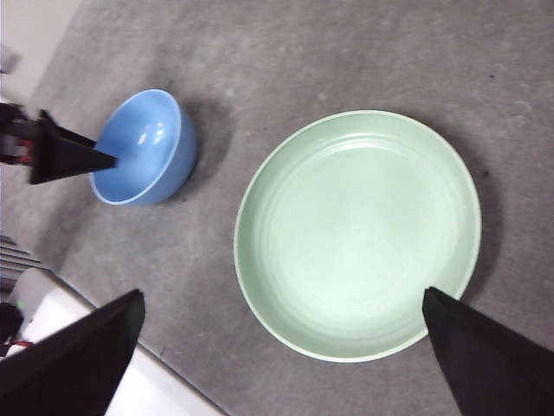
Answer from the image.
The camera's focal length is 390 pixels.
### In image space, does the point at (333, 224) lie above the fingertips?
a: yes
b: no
a

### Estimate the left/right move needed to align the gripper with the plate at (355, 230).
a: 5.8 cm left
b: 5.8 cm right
b

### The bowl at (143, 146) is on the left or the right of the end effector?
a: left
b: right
a

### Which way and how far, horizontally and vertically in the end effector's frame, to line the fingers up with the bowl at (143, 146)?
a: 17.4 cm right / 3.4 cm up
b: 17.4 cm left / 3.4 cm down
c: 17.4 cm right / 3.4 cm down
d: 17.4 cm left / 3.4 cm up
b

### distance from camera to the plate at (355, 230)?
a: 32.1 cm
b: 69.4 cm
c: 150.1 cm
a

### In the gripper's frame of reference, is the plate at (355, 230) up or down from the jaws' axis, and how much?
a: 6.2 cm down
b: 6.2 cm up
a

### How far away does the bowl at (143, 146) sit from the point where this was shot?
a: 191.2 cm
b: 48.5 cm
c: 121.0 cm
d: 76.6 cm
b

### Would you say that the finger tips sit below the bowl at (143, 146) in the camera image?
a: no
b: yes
b

